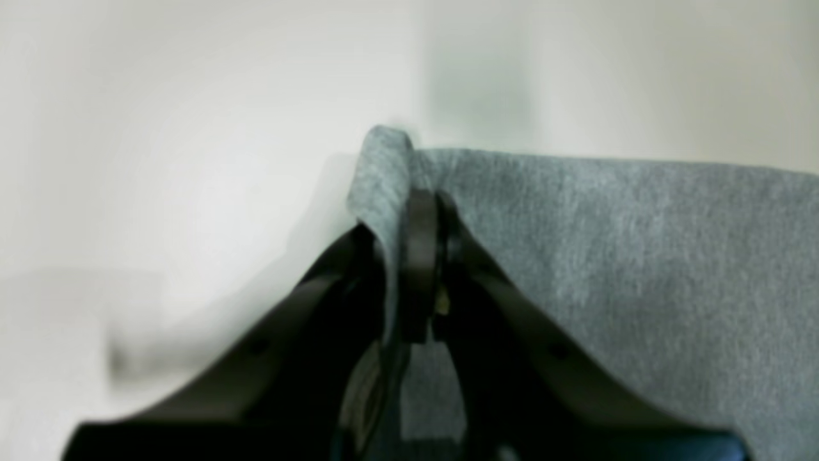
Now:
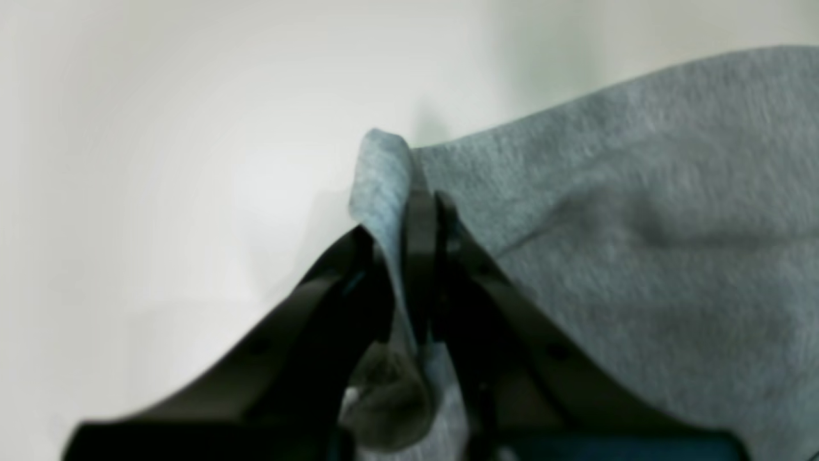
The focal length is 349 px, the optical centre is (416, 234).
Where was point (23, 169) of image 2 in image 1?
out of view
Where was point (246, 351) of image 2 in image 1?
on the gripper
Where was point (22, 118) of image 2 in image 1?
out of view
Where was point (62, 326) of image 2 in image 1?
out of view
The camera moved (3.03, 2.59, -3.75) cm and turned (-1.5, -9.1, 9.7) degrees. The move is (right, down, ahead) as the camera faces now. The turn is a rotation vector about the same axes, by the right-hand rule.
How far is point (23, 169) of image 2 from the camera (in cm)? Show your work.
Match in image 1: out of view, so can't triangulate
Depth ≈ 15.3 cm
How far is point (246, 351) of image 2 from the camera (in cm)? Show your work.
Match in image 1: it moves with the camera, so can't triangulate
Depth ≈ 6.2 cm
